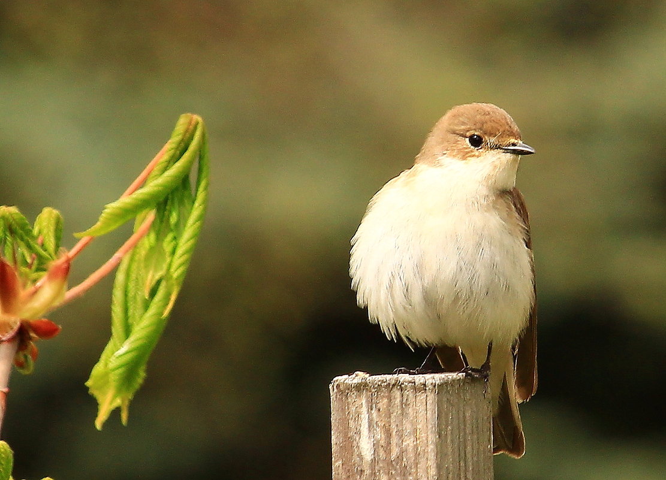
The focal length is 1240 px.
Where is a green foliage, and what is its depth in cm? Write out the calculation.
Position in the image: (151, 263)
Opposite edges: (101, 426), (194, 117)
Span in the image = √((194 − 101)² + (426 − 117)²) = 323 px
Real span ≈ 9.5 cm
Distance from the camera = focal length × real span ÷ span in the image = 1240 × 9.5 ÷ 323 = 36.5 cm
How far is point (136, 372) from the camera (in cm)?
36.1
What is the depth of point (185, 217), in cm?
36.8
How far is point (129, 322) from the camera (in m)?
0.37
